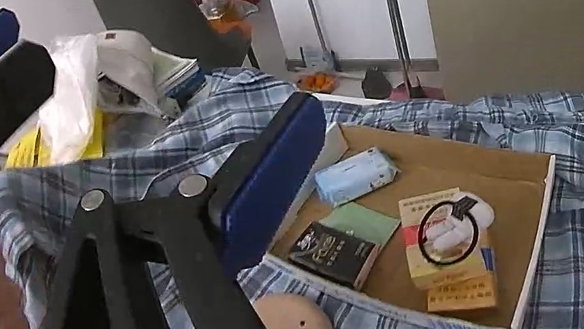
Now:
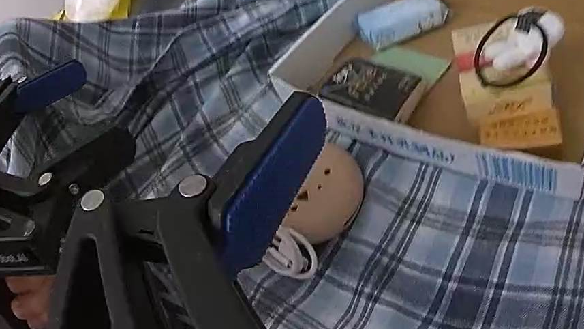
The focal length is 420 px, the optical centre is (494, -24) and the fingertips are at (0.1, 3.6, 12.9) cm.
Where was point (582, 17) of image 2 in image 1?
[517, 181]
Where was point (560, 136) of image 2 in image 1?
[494, 299]
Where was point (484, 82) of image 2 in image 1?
[427, 257]
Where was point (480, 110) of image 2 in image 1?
[425, 280]
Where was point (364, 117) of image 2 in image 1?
[328, 284]
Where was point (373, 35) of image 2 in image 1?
[330, 195]
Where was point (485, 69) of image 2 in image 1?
[427, 246]
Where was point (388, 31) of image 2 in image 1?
[343, 192]
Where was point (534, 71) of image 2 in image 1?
[468, 254]
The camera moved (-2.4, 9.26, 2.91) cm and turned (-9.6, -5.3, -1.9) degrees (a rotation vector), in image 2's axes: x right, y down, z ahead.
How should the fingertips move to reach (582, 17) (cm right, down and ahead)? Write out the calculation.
Match in image 1: (517, 181)
Lens distortion: too large to triangulate
Depth by eye ≈ 37.2 cm
Right of the camera ≈ 8.0 cm
Down from the camera ≈ 3.7 cm
From the fingertips = (right, down, depth) - fingertips = (8.0, 3.7, 37.2) - (0.1, 3.6, 12.9) = (7.9, 0.1, 24.3) cm
Would closing now pinch that exact spot? no
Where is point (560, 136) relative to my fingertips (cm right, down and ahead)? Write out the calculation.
Match in image 1: (494, 299)
Lens distortion: too large to triangulate
Depth by eye ≈ 24.5 cm
Right of the camera ≈ 4.1 cm
Down from the camera ≈ 9.9 cm
From the fingertips = (right, down, depth) - fingertips = (4.1, 9.9, 24.5) - (0.1, 3.6, 12.9) = (4.0, 6.3, 11.6) cm
Would closing now pinch that exact spot? no
